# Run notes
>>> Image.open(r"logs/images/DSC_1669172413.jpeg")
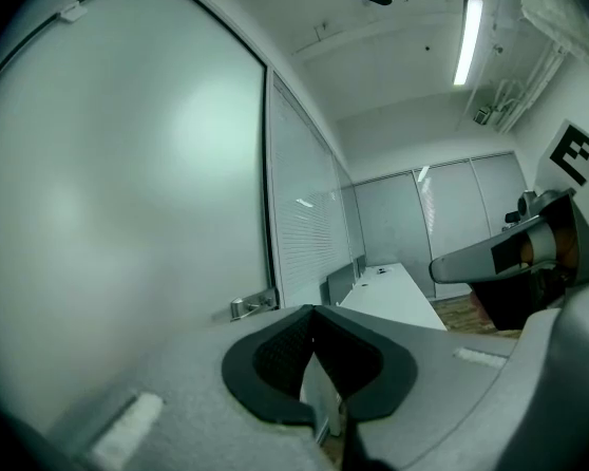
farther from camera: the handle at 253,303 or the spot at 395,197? The spot at 395,197.
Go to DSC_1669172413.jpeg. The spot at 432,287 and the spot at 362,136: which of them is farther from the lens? The spot at 362,136.
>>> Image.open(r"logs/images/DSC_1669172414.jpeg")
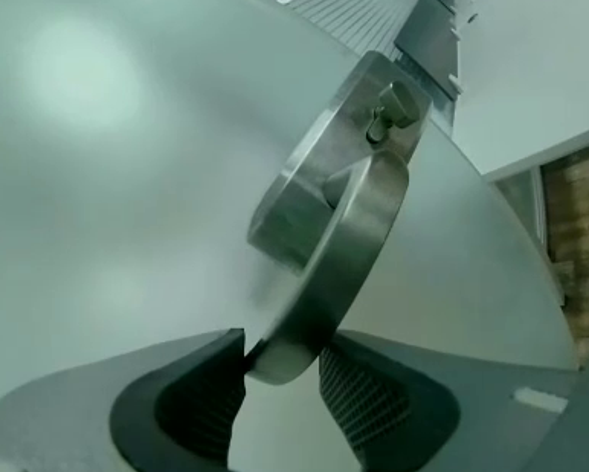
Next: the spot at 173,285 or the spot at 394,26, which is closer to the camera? The spot at 173,285.
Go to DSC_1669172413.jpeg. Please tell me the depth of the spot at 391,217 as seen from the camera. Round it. Approx. 8ft.
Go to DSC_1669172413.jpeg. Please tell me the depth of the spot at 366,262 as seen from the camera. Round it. Approx. 8ft.
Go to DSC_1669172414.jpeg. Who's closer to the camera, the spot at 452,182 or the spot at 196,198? The spot at 196,198.
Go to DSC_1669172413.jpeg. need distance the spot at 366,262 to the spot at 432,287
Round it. Approx. 4ft.
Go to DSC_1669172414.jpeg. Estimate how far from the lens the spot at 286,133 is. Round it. Approx. 1ft.
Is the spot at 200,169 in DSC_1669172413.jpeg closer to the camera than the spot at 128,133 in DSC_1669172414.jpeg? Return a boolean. False
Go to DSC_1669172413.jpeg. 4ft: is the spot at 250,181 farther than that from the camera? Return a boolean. False
